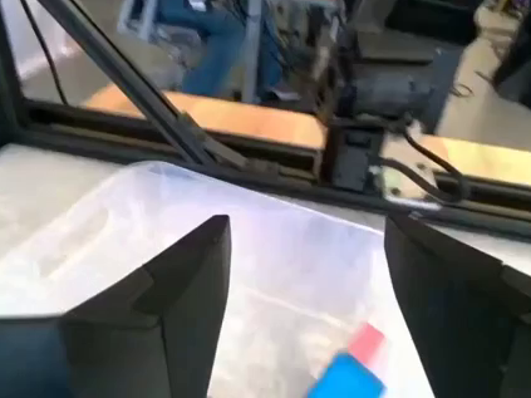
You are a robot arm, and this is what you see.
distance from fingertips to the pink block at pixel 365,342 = 171 mm
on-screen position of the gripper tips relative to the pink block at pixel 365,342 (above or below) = above
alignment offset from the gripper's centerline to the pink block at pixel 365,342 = 50 mm to the right, 128 mm down
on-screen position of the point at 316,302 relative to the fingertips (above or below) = below
